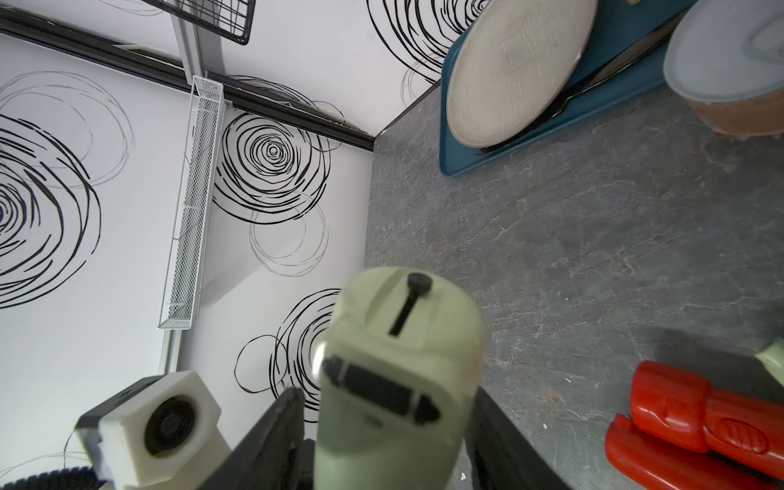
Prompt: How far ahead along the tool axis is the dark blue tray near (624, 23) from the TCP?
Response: 24.8 centimeters

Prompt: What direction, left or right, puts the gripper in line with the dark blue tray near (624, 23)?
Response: Right

